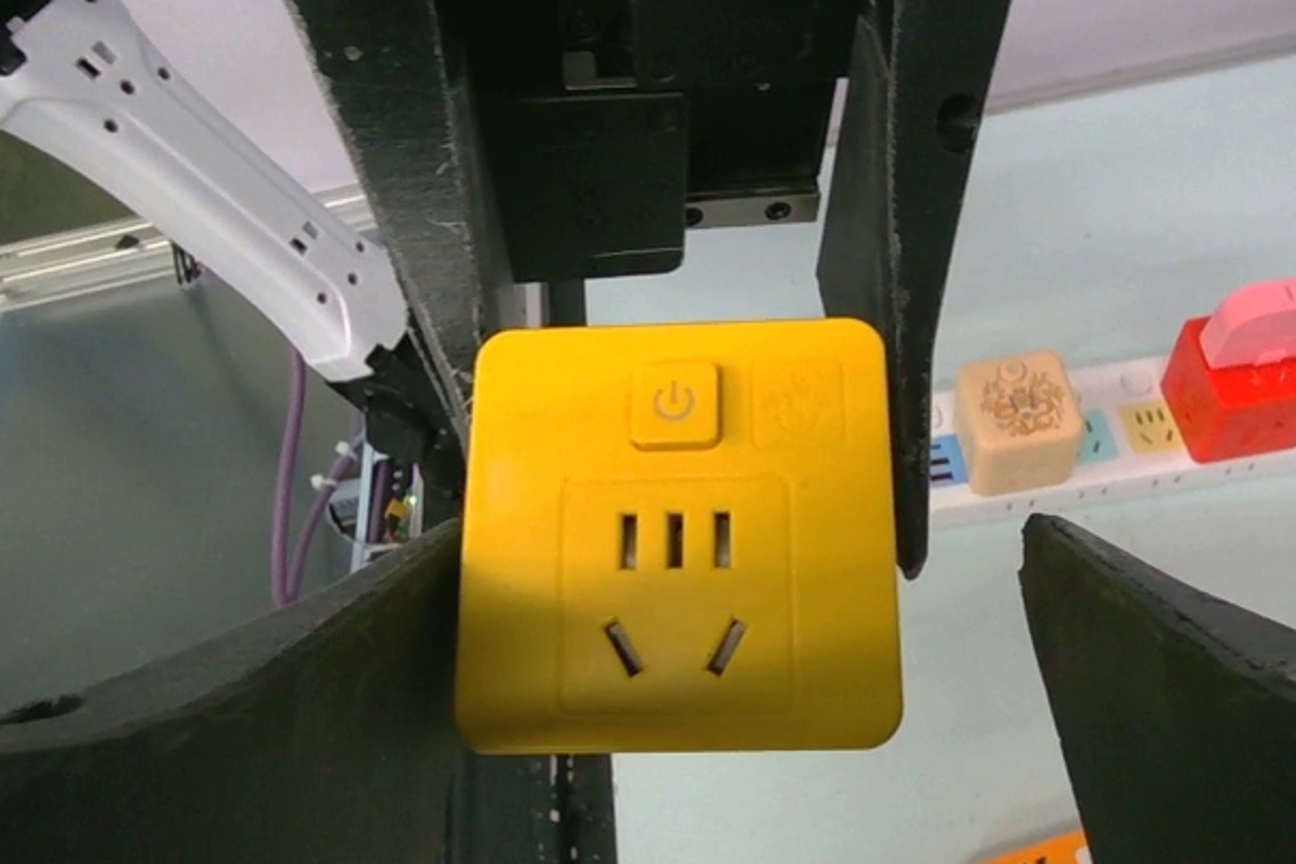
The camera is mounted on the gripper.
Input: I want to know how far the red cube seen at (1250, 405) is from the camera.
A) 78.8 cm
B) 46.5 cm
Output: B
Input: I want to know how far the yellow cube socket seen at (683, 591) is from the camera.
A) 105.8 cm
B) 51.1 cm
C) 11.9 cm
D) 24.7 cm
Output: C
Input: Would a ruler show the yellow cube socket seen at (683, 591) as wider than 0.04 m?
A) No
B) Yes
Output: B
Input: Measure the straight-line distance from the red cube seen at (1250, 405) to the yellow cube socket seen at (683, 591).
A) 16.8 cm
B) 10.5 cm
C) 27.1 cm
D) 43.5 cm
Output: D
